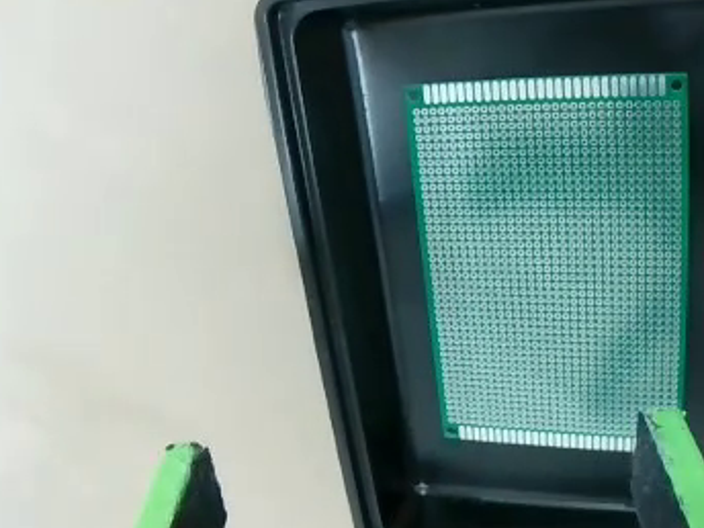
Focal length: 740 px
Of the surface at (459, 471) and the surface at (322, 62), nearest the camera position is the surface at (322, 62).
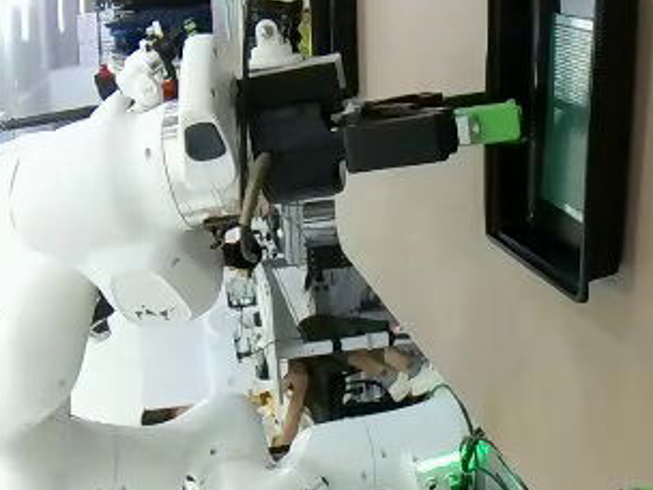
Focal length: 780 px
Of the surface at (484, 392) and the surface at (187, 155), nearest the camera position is the surface at (187, 155).
